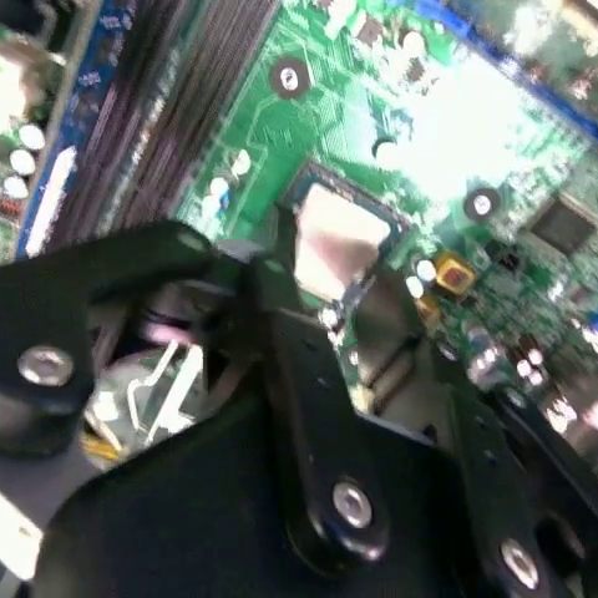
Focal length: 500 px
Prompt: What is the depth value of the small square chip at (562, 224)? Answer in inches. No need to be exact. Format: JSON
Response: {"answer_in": 7}

